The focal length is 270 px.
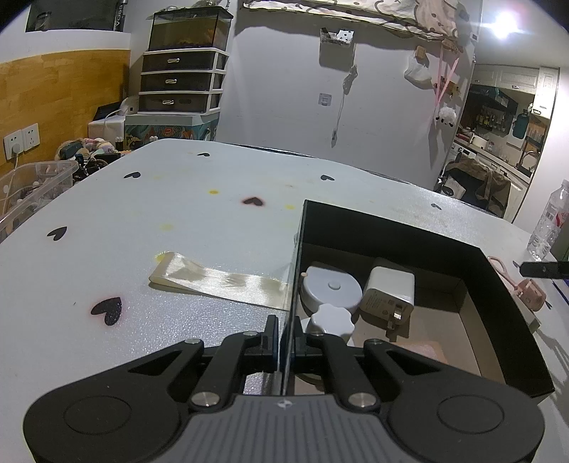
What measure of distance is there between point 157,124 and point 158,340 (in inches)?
40.03

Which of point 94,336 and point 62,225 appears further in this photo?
point 62,225

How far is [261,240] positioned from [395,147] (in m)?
1.146

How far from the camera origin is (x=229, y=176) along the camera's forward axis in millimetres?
427

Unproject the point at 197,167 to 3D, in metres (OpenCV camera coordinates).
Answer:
(-0.159, -0.169, 0.443)

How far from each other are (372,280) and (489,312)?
0.416ft

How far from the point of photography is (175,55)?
0.761 metres

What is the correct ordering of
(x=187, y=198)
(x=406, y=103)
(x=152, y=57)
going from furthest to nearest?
(x=406, y=103) > (x=152, y=57) > (x=187, y=198)

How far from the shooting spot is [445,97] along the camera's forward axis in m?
0.912

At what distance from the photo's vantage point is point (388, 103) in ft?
3.307

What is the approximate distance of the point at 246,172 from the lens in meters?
0.452

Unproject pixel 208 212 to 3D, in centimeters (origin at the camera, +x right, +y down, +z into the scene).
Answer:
(-9.6, -6.0, 32.1)

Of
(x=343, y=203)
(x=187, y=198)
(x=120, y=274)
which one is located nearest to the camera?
(x=120, y=274)

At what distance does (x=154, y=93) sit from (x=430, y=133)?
1282mm

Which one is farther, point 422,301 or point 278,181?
point 278,181

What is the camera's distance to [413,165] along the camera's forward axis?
3.831ft

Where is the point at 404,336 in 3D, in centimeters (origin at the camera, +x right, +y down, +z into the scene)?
(10.5, 6.7, 21.0)

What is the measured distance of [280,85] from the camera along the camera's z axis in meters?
1.026

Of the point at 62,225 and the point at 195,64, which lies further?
the point at 195,64

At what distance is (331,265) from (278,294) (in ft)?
0.188

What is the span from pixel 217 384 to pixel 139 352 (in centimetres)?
12.9

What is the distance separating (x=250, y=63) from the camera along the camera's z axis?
3.178 ft

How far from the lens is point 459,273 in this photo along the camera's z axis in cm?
24.9
